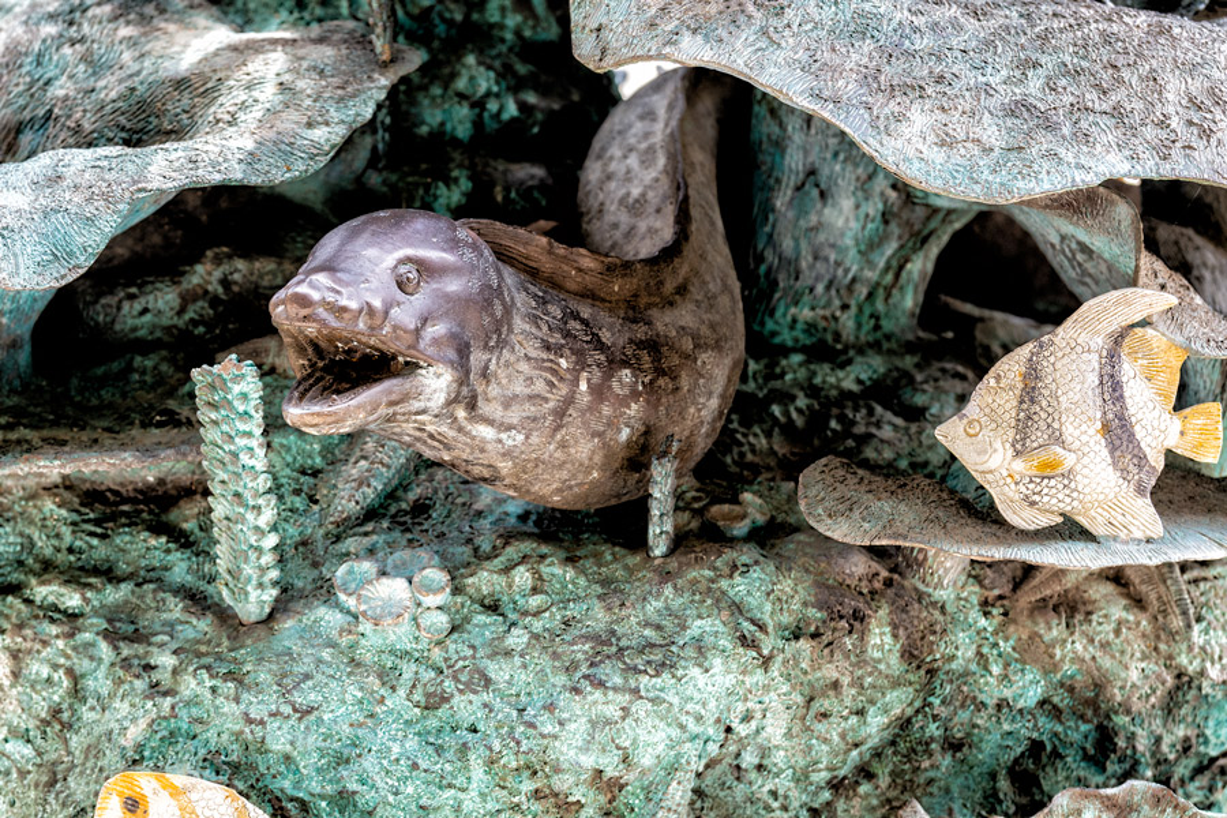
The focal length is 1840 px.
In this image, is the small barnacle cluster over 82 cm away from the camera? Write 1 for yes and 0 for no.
1
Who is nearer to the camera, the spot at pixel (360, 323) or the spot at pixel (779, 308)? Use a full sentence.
Of the spot at pixel (360, 323) and the spot at pixel (779, 308), the lower depth value goes to the spot at pixel (360, 323).
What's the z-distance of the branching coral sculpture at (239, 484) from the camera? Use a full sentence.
The distance between the lens and the branching coral sculpture at (239, 484) is 168 cm.
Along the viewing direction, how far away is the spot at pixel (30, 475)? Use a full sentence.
Seen from the camera, the spot at pixel (30, 475) lies at a depth of 185 cm.
